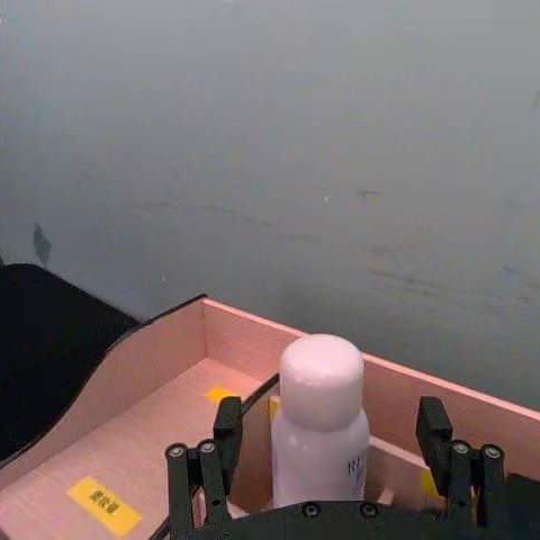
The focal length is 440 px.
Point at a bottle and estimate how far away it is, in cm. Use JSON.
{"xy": [321, 432], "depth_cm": 18.1}
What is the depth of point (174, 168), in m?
0.46
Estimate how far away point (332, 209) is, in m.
0.35
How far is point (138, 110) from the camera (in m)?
0.46
